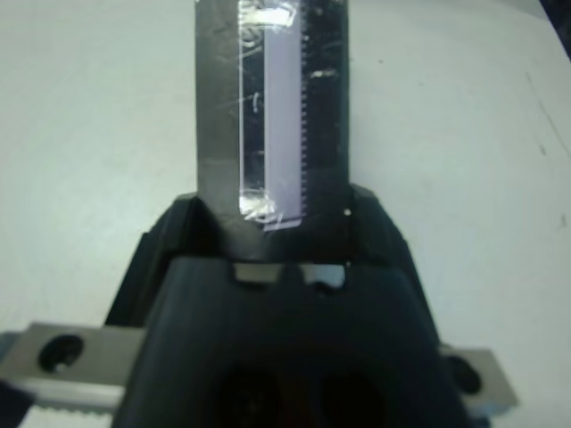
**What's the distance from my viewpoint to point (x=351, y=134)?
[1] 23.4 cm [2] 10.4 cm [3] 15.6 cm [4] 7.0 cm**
[3]

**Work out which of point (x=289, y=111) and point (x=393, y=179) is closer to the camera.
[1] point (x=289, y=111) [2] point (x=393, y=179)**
[1]

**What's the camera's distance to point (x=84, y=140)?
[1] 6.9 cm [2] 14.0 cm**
[2]

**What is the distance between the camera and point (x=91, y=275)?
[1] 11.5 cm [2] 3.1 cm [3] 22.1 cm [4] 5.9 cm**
[1]

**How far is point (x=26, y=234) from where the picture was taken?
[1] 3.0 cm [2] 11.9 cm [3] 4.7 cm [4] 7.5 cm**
[2]

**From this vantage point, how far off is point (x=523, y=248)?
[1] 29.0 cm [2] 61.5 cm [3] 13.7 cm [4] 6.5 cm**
[3]

